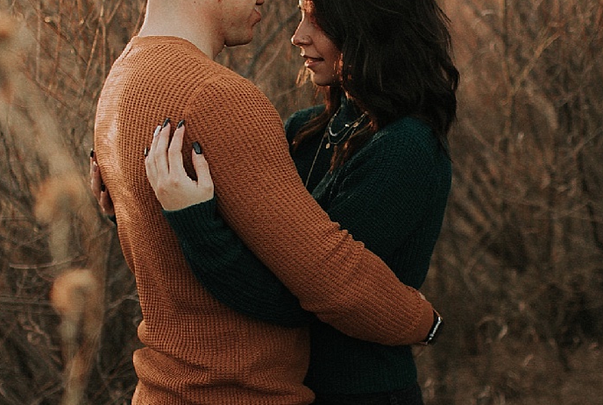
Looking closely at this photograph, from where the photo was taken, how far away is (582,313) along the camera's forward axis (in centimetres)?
481

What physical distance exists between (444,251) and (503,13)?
1171 millimetres

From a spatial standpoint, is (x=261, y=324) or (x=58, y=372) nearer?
(x=261, y=324)

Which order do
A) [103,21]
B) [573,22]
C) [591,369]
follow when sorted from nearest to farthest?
[103,21] → [573,22] → [591,369]

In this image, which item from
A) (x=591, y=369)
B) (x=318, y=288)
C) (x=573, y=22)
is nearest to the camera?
(x=318, y=288)

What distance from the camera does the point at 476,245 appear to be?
4.32 metres

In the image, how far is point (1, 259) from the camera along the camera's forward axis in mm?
2936

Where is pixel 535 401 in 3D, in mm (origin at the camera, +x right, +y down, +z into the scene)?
(1193, 1014, 4449)

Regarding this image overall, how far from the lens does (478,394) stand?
4148 millimetres

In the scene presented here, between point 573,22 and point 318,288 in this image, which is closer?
point 318,288

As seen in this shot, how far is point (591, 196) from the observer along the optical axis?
3.99 meters

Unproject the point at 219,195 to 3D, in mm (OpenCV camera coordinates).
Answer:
(-126, -10, 1369)

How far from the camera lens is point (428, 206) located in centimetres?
152

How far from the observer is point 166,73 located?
4.55 feet

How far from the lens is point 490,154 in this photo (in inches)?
167

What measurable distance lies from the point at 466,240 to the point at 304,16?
2.82 meters

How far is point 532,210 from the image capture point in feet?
14.2

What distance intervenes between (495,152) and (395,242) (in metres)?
2.81

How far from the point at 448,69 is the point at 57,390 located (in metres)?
2.06

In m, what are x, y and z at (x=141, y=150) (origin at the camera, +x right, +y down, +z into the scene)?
(-0.25, -0.08, 1.40)

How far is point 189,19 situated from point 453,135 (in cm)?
299

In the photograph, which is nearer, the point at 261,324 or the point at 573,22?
the point at 261,324

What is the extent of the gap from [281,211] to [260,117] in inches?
6.2
